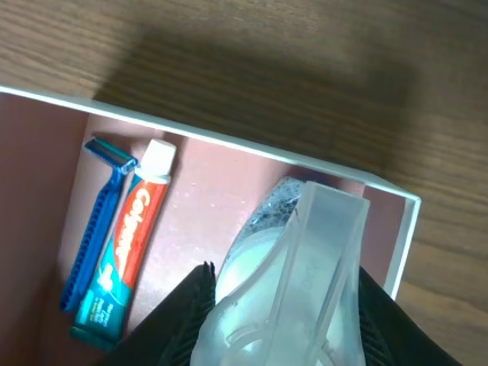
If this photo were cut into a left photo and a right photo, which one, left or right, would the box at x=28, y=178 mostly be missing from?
right

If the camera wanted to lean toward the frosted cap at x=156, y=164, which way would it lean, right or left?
left

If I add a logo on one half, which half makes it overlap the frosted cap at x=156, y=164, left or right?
left

